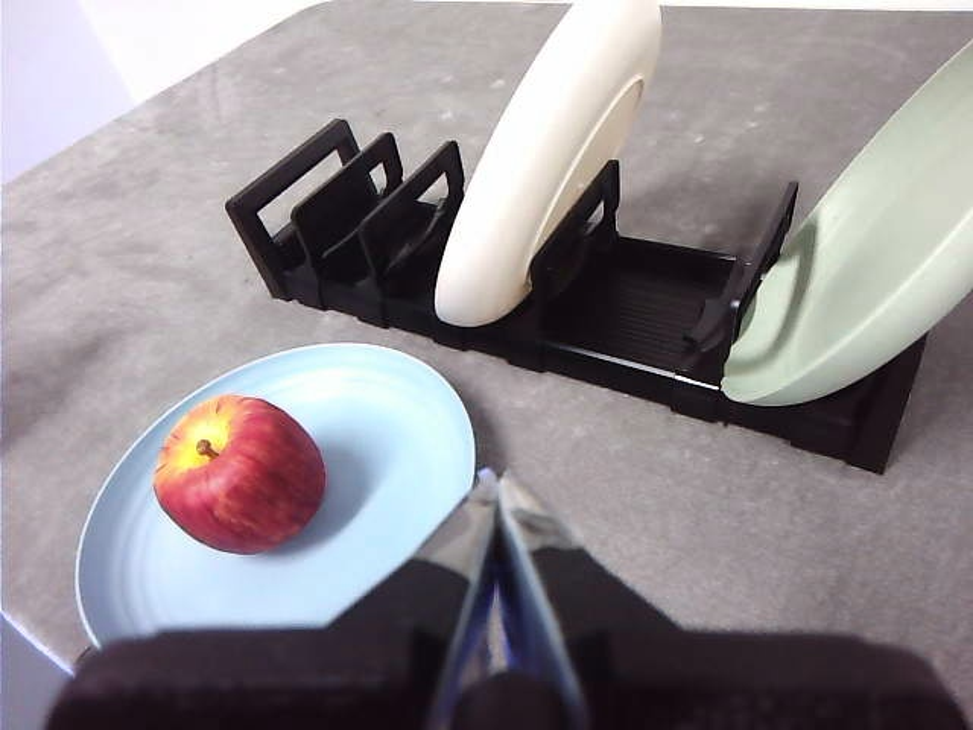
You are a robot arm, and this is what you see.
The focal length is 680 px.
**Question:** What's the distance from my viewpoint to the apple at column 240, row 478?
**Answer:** Somewhere near 29.9 cm.

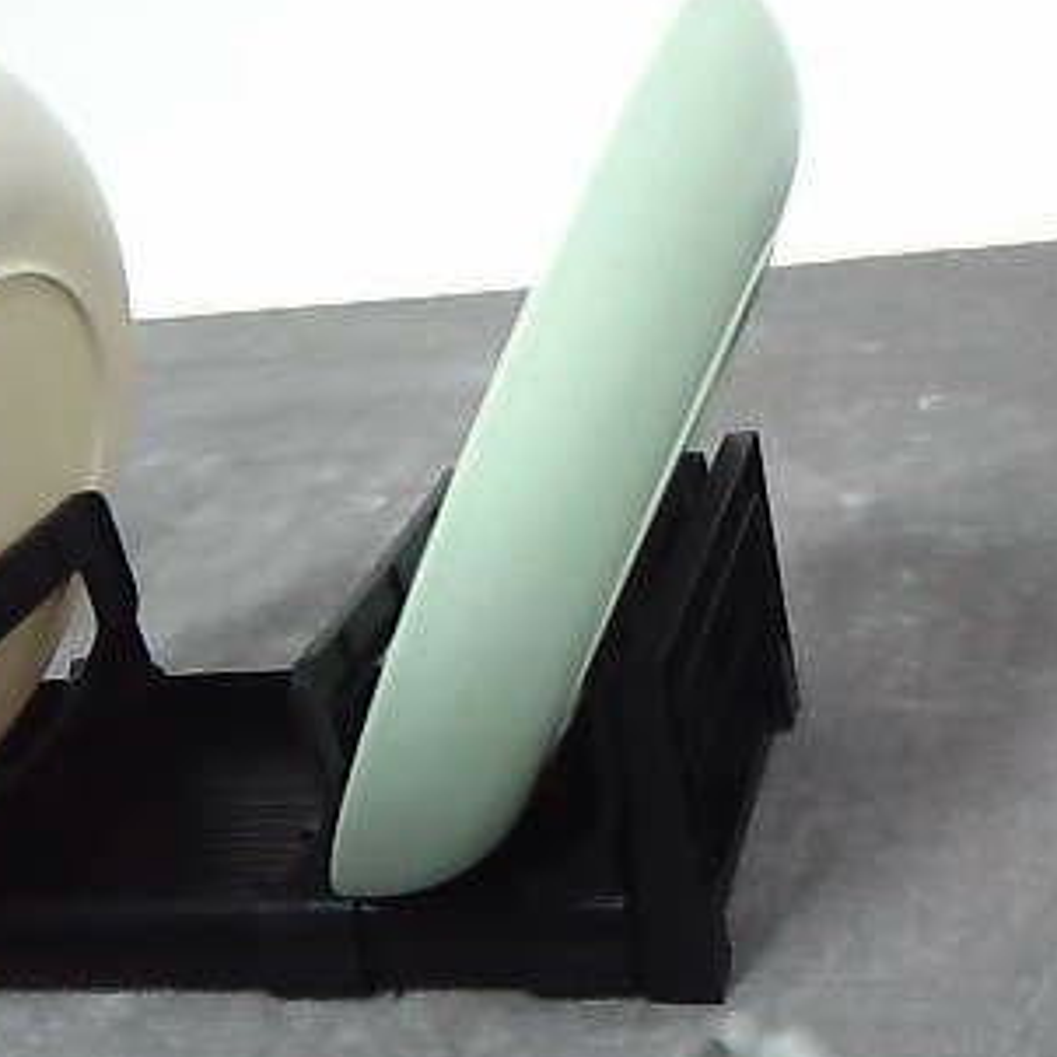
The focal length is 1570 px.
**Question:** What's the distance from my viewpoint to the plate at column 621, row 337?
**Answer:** Somewhere near 24.1 cm.

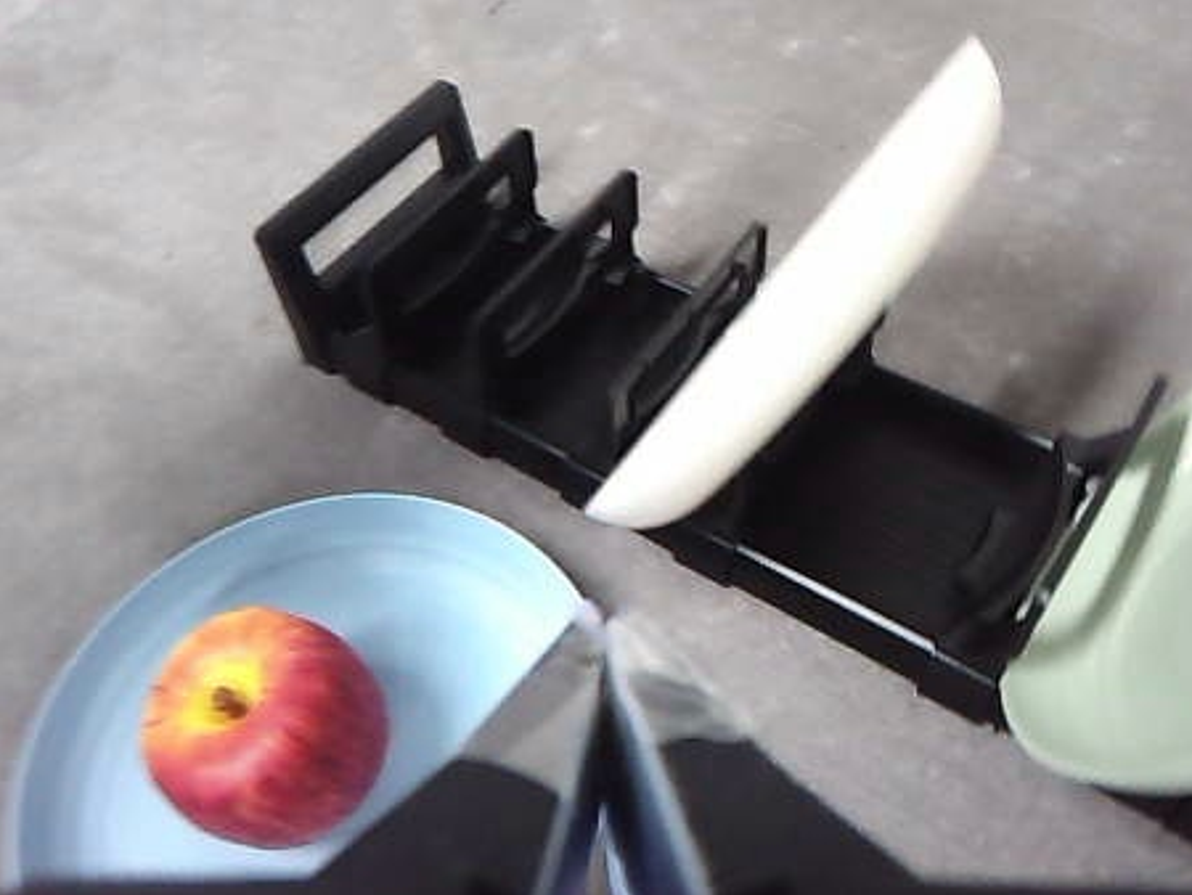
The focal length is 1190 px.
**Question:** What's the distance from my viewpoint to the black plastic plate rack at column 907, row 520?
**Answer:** Somewhere near 45.4 cm.

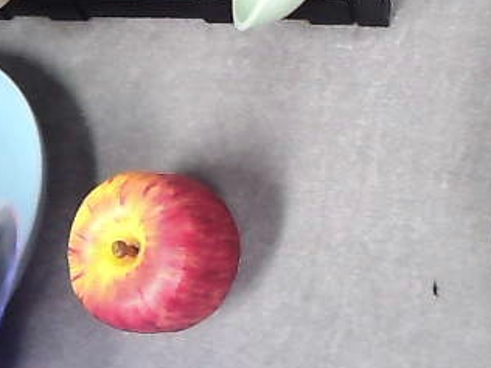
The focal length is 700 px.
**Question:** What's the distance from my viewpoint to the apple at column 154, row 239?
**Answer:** Somewhere near 28.8 cm.

